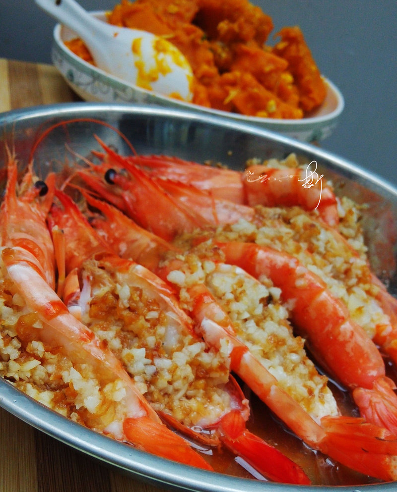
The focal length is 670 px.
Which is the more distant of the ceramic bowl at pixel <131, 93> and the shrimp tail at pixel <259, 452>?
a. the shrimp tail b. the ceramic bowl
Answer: b
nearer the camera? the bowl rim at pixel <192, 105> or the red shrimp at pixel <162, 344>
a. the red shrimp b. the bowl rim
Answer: a
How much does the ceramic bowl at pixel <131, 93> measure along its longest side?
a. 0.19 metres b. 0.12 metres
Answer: a
